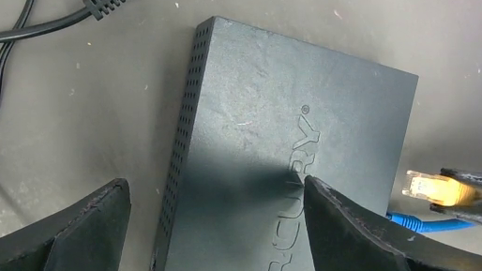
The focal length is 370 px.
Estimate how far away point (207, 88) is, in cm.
13.5
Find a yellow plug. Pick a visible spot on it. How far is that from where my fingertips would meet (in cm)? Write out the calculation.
Where the fingertips would meet: pixel (215, 187), depth ≈ 14.9 cm
Yellow plug: pixel (440, 190), depth ≈ 17.0 cm
Ahead = object depth − fingertip depth = 17.0 − 14.9 = 2.1 cm
Right of the fingertips ≈ 10.5 cm
Down from the fingertips ≈ 0.4 cm
Straight-line distance = √(ahead² + right² + down²) = √(2.1² + 10.5² + 0.4²) = 10.7 cm
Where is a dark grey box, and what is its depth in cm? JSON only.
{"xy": [276, 106], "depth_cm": 14.5}
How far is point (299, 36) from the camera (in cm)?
17.1
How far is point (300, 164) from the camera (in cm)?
15.1
